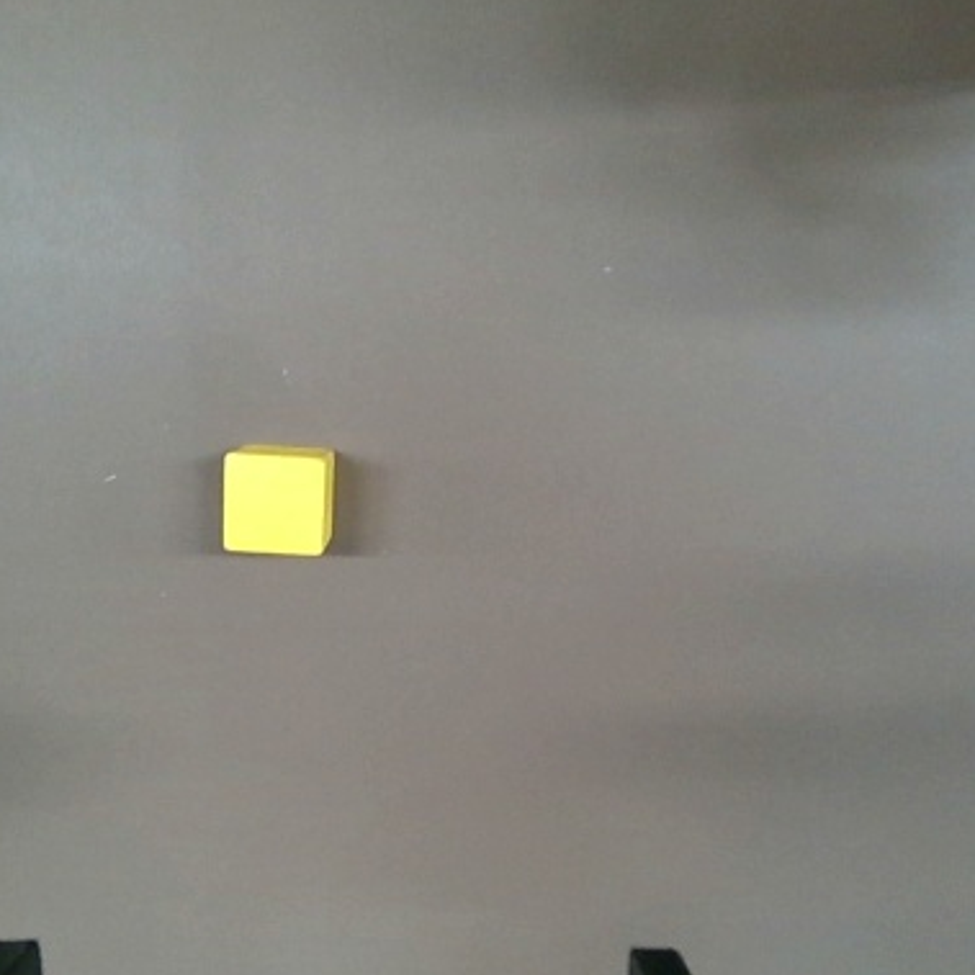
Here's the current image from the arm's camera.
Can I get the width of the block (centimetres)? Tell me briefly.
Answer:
Around 5.6 cm, I'd say.
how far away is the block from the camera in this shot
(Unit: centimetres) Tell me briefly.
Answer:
About 49.5 cm from the camera.
